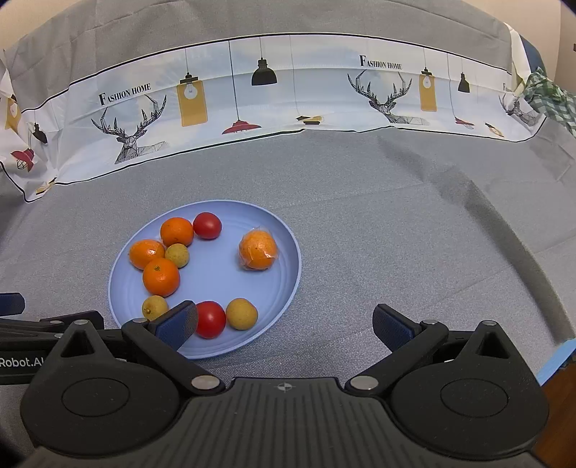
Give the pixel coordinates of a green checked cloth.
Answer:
(547,97)

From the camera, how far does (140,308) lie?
23.3 cm

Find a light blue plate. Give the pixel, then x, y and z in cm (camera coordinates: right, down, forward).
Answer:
(216,281), at (-6.9, 4.0, 26.2)

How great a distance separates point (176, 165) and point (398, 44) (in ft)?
2.027

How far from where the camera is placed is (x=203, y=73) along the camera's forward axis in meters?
0.490

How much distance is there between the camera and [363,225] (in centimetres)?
31.7

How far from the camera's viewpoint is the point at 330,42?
1.620 ft

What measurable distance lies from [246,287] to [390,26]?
70.6 cm

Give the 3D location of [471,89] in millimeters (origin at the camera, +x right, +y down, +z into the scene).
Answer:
(588, -482, 600)

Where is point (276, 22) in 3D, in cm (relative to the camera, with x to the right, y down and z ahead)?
(-2.1, -48.7, 45.1)

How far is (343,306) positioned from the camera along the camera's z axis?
0.240 meters

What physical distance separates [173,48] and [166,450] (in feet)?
2.138

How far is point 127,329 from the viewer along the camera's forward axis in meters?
0.077

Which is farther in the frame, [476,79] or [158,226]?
[476,79]

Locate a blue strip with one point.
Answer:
(556, 360)

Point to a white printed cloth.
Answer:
(252,97)

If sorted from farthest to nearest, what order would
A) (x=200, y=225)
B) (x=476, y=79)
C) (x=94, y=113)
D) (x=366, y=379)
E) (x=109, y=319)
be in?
1. (x=476, y=79)
2. (x=94, y=113)
3. (x=200, y=225)
4. (x=109, y=319)
5. (x=366, y=379)

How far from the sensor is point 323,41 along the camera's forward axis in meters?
0.491

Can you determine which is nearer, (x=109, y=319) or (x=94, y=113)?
(x=109, y=319)

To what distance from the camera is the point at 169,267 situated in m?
0.238

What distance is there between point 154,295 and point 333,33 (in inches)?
25.04
